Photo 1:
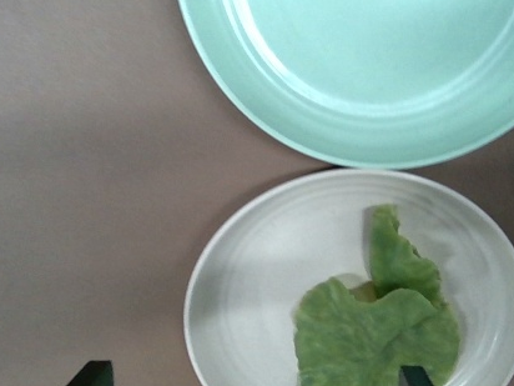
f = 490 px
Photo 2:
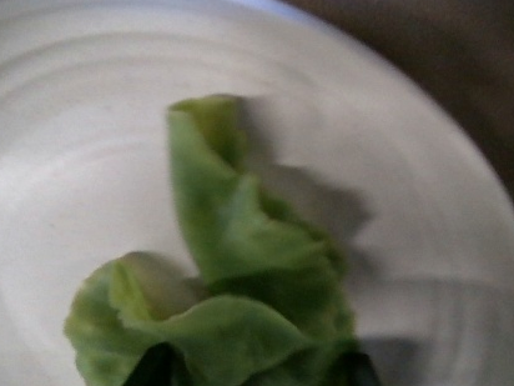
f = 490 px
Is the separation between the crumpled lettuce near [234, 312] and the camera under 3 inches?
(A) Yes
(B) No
B

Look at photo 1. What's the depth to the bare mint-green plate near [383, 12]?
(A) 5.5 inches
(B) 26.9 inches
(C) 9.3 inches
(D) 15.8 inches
C

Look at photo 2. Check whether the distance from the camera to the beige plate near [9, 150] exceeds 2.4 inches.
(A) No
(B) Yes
B

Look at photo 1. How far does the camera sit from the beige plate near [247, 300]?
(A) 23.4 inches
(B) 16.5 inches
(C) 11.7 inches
C

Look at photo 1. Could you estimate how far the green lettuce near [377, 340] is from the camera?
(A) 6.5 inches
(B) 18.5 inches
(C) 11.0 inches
C

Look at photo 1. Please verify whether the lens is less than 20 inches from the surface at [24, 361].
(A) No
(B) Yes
B

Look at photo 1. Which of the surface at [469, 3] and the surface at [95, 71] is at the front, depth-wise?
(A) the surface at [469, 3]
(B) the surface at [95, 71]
A

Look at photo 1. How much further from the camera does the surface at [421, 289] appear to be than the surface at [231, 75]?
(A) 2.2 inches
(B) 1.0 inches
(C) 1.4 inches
C

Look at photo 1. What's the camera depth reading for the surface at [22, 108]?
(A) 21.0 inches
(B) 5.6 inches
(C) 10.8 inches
C

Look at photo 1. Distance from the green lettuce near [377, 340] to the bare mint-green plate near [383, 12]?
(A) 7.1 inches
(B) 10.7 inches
A

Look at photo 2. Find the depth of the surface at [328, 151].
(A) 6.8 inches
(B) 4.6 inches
B

